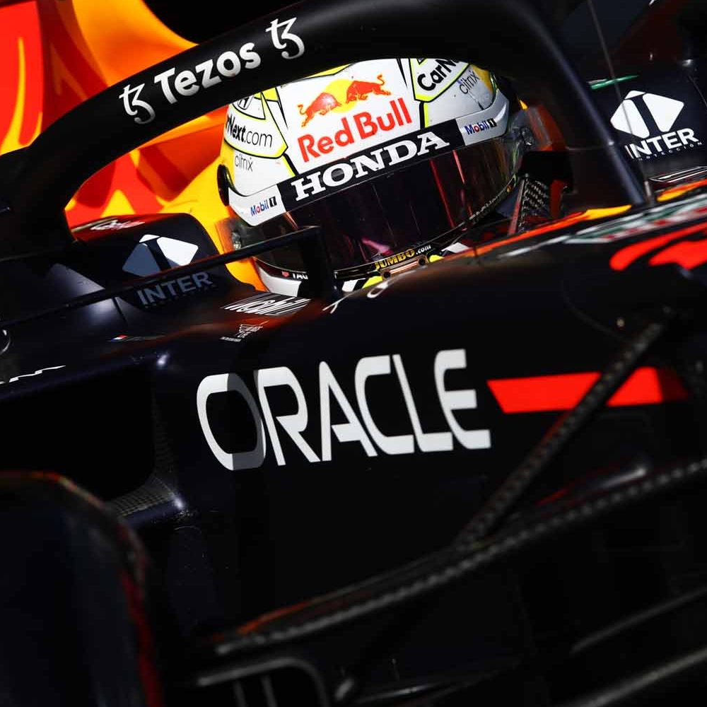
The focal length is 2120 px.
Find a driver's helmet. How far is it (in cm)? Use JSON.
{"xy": [367, 165], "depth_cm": 188.9}
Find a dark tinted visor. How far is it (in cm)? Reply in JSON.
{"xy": [394, 211], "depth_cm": 188.9}
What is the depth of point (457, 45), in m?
1.68
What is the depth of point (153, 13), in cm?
233.8
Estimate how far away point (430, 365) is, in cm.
146.2
